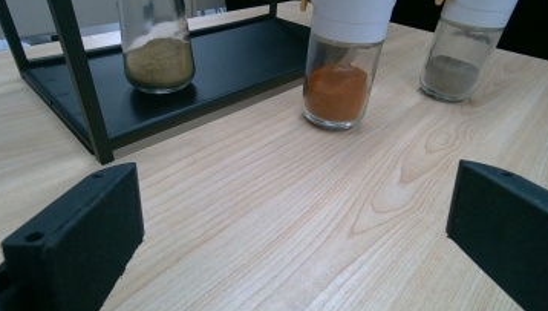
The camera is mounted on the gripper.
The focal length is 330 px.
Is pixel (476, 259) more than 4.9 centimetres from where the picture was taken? yes
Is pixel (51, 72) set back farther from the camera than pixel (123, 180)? yes
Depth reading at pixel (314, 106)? Maybe 31.5 centimetres.
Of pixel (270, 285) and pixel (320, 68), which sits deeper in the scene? Farther: pixel (320, 68)
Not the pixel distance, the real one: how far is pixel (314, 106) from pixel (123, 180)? About 25.0 centimetres.
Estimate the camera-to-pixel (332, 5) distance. I'd estimate 25.3 centimetres.
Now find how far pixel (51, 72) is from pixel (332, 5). 31.3 centimetres
